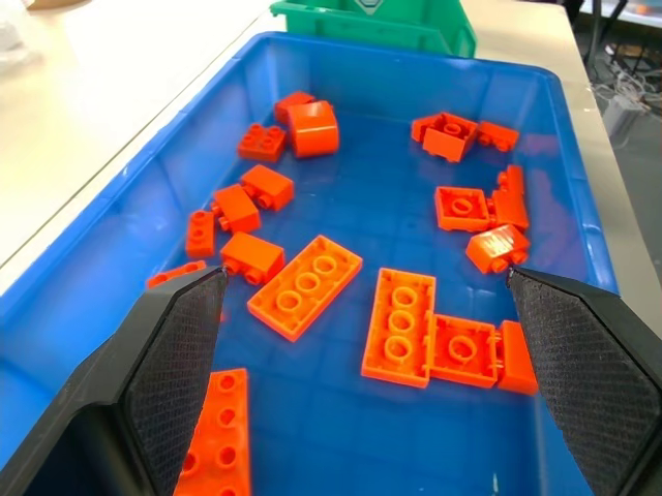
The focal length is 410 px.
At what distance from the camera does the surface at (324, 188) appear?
27.3 cm
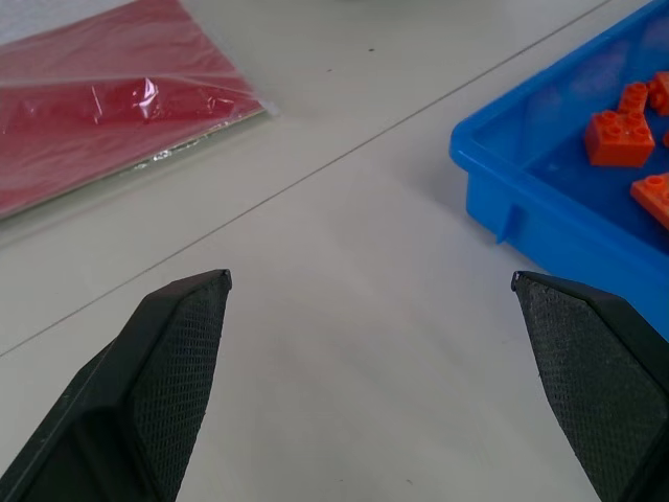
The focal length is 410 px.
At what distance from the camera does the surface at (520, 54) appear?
32.1 cm
